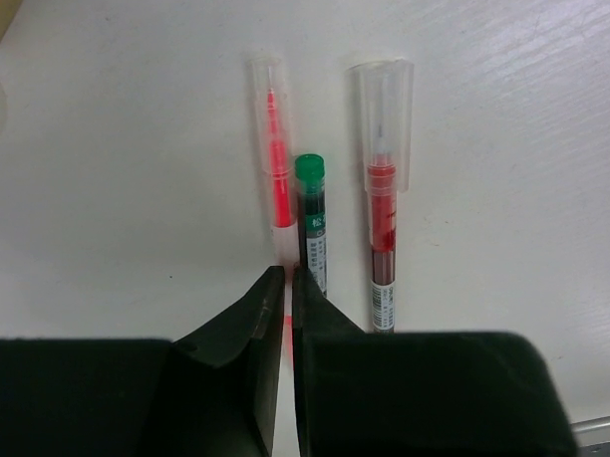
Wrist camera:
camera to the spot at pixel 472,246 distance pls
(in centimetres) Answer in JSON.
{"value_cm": 15.4}
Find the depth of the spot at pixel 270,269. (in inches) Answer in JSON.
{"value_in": 5.5}
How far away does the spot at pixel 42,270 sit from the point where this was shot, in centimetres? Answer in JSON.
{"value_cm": 16.2}
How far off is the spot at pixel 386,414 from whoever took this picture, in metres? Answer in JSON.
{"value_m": 0.030}
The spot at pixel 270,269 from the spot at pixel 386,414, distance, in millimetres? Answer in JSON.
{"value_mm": 110}
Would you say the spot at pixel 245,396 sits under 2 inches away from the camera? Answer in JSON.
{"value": false}
